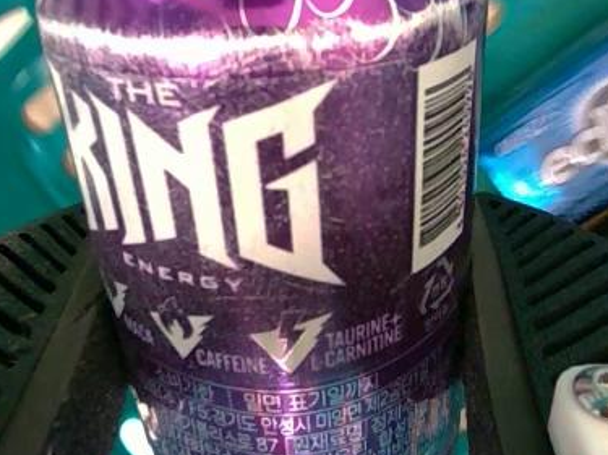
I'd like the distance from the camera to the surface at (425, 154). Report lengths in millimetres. 77 mm
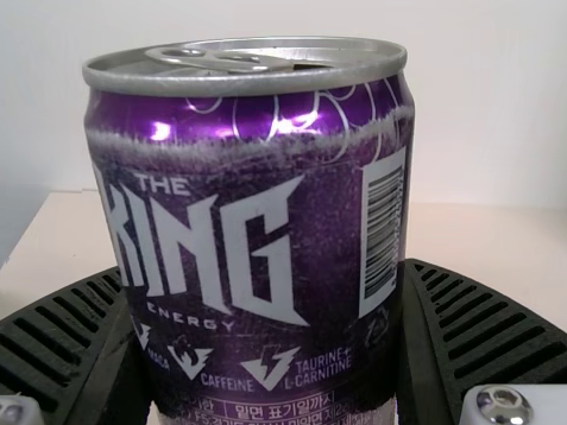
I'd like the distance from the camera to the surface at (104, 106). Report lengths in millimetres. 71 mm
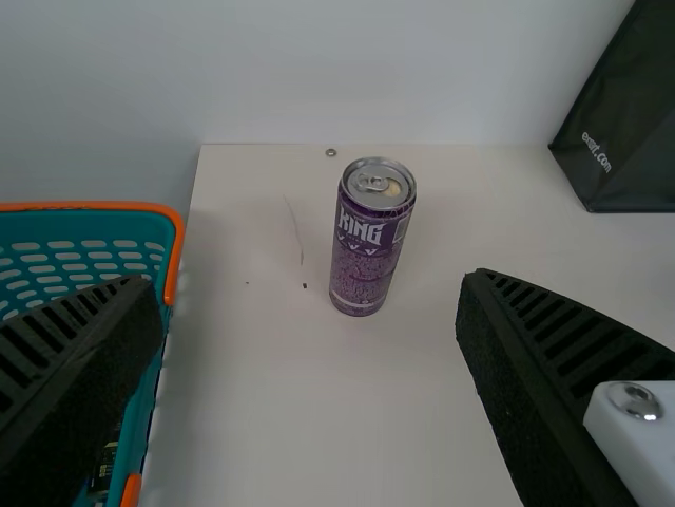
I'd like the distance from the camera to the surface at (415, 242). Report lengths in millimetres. 457 mm
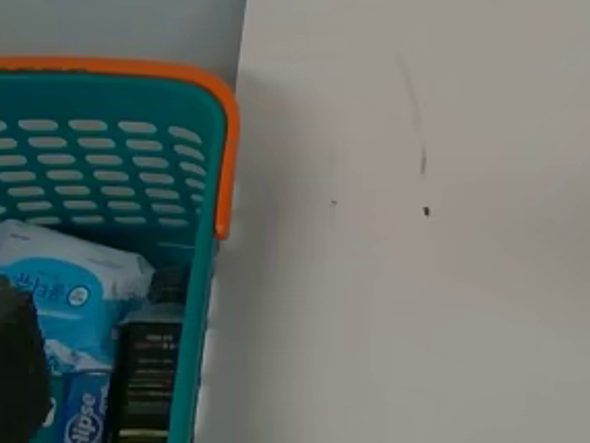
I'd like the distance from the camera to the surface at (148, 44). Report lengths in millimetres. 721 mm
